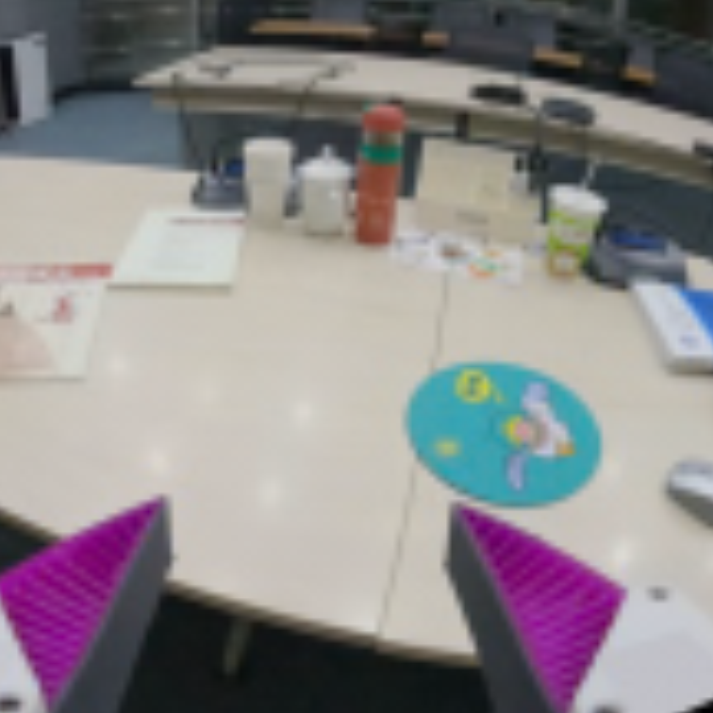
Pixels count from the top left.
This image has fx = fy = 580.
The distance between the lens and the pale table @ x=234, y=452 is 0.56 m.
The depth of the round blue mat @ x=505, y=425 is 0.61 m.
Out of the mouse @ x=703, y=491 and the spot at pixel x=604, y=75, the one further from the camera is the spot at pixel x=604, y=75.
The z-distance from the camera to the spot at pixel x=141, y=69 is 5.02 m.
